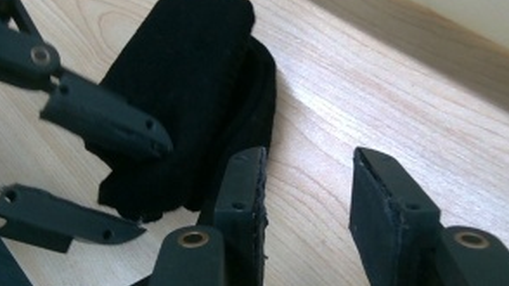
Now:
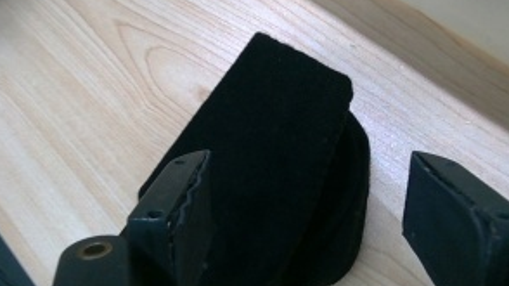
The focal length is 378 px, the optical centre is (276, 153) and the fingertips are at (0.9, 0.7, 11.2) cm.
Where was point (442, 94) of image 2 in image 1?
[347, 28]
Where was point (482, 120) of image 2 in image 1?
[381, 46]
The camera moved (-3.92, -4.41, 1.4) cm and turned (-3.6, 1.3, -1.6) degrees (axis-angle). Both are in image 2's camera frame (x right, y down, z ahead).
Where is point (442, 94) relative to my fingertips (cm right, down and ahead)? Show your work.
In image 1: (347, 28)
Lens distortion: small
With the camera's turn undone = (347, 28) rotated by (3.6, -1.3, 1.6) degrees = (344, 4)
Parallax in x = 344 - 442 = -98 px
Pixels from centre = 344 - 276 = 68 px
Depth = (focal length * move right - pixels from centre * move ahead) / parallax = (378 * (-3.92) - 68 * 1.4) / (-98) = (-1481.76 - 95.2) / (-98) = -1576.96 / (-98) = 16.1 cm
Right of the camera = (x - centre x) * depth / focal length = (442 - 276) * 16.1 / 378 = 7.1 cm
Down from the camera = (y - centre y) * depth / focal length = (94 - 153) * 16.1 / 378 = -2.5 cm
From the fingertips = (right, down, depth) - fingertips = (7.1, -2.5, 16.1) - (0.9, 0.7, 11.2) = (6.2, -3.2, 4.9) cm
If I closed now, would that point be between the fingertips? no
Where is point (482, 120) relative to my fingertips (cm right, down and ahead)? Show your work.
In image 1: (381, 46)
Lens distortion: small
With the camera's turn undone = (381, 46) rotated by (3.6, -1.3, 1.6) degrees = (377, 24)
Parallax in x = 377 - 482 = -105 px
Pixels from centre = 377 - 276 = 101 px
Depth = (focal length * move right - pixels from centre * move ahead) / parallax = (378 * (-3.92) - 101 * 1.4) / (-105) = (-1481.76 - 141.4) / (-105) = -1623.16 / (-105) = 15.5 cm
Right of the camera = (x - centre x) * depth / focal length = (482 - 276) * 15.5 / 378 = 8.4 cm
Down from the camera = (y - centre y) * depth / focal length = (120 - 153) * 15.5 / 378 = -1.4 cm
From the fingertips = (right, down, depth) - fingertips = (8.4, -1.4, 15.5) - (0.9, 0.7, 11.2) = (7.5, -2.1, 4.3) cm
If I closed now, would that point be between the fingertips? no
